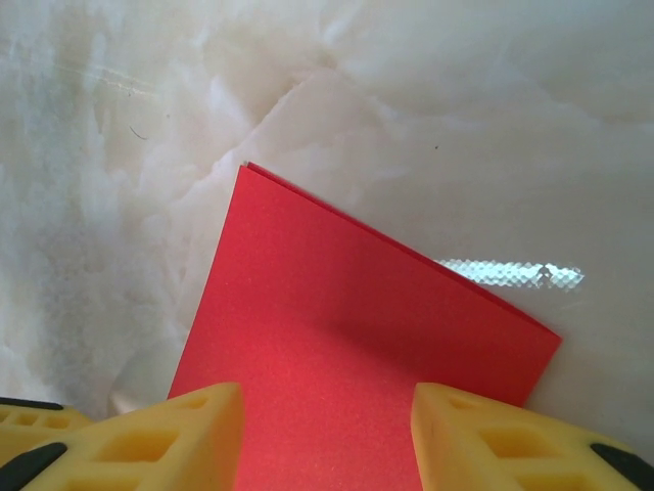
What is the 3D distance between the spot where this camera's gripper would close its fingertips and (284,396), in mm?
28

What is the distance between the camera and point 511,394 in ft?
0.269

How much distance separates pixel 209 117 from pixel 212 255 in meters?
0.045

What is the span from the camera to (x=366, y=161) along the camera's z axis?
0.325 feet

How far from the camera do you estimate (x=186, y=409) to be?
0.249 ft

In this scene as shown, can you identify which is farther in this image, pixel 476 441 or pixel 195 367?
pixel 195 367

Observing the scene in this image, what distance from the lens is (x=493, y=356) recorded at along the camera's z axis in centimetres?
8.4

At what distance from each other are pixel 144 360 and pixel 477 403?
0.133 m

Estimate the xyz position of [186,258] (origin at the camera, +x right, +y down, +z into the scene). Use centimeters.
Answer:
(-5.0, 0.3, 14.2)

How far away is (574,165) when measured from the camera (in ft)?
0.244

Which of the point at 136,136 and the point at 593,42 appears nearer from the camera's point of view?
the point at 593,42

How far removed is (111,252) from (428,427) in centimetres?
14.9

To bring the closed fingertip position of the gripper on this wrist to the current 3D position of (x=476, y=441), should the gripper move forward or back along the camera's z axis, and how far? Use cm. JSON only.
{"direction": "back", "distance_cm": 2.9}

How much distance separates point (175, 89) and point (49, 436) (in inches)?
5.74

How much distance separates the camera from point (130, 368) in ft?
0.551

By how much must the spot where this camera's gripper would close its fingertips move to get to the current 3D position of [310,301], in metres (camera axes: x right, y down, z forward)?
(-0.005, -0.021, 0.017)

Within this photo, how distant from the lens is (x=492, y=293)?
8.4 cm

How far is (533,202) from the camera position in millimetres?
79

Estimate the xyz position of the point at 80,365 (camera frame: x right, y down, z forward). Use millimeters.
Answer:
(-121, 56, 194)

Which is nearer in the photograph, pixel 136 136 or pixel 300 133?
pixel 300 133

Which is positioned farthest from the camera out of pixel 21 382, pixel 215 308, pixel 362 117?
pixel 21 382

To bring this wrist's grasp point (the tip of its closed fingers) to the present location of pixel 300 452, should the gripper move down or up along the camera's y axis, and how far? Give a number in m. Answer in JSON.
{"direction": "down", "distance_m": 0.023}

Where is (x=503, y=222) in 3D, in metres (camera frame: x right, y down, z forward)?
(0.036, -0.006, 0.082)

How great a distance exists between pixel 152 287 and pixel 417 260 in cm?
10.9

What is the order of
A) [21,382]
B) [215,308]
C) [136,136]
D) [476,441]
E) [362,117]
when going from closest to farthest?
[476,441] → [362,117] → [215,308] → [136,136] → [21,382]

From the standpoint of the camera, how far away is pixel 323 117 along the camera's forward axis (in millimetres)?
106

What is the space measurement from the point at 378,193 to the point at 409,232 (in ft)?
0.040
